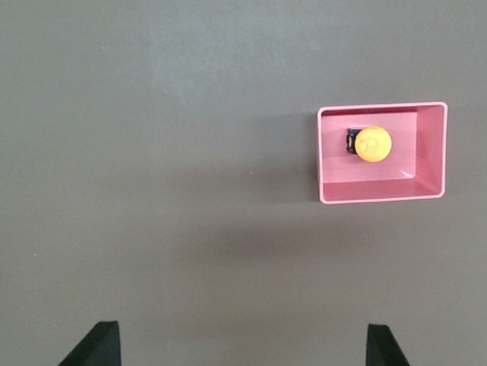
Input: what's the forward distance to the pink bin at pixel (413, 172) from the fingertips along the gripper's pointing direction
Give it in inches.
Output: about 15.1 inches
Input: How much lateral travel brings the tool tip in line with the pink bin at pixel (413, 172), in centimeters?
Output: right 19.4 centimeters
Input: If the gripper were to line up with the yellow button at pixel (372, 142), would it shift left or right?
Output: right
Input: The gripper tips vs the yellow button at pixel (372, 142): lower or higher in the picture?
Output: lower
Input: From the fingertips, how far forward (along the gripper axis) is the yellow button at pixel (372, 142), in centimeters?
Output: about 29.7 centimeters
